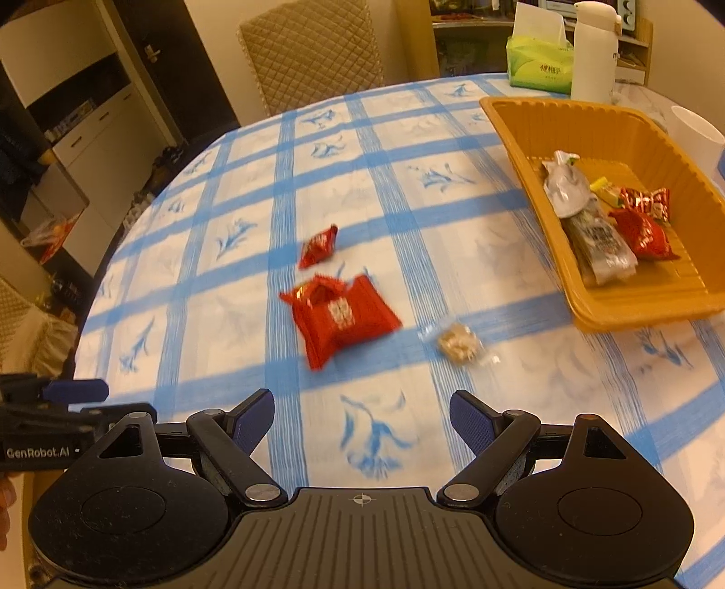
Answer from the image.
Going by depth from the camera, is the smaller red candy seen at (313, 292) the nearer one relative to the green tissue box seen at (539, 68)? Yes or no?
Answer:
yes
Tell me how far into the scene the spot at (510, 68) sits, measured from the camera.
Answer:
40.8 centimetres or so.
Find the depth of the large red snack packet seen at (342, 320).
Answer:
That's 21.6 centimetres.
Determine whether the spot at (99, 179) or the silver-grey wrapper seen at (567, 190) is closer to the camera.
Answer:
Looks like the silver-grey wrapper seen at (567, 190).
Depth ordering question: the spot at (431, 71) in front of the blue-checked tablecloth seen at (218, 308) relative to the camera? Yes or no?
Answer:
no
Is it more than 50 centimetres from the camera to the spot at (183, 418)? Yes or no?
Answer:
no
